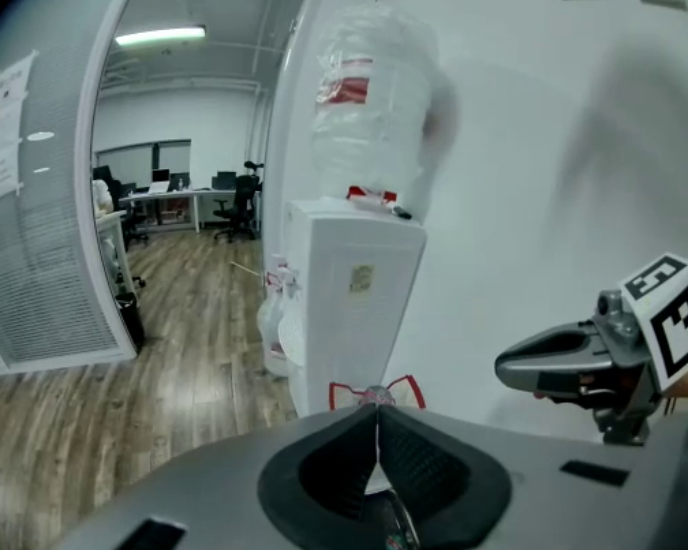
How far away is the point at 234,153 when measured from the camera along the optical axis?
359.3 cm

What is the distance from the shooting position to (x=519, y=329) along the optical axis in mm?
277

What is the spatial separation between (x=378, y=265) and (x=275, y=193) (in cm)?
74.2

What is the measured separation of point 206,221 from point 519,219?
4673mm

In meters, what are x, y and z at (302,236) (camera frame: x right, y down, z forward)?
(-0.081, -0.075, 0.405)

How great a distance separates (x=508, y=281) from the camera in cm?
30.1

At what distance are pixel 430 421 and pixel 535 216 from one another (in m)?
0.371

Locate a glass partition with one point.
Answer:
(34, 229)

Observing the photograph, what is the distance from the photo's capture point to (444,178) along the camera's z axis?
1.386 ft

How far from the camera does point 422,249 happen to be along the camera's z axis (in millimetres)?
487

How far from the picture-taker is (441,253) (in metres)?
0.442

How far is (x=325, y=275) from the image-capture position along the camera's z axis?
0.408 m

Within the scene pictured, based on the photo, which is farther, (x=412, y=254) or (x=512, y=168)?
(x=412, y=254)

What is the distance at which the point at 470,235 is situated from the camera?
372 millimetres

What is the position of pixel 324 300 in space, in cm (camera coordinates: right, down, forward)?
(-4.2, 5.4, 43.2)

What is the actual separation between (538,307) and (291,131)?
3.504ft

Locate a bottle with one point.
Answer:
[376, 93]

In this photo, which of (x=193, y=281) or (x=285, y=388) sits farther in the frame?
(x=193, y=281)
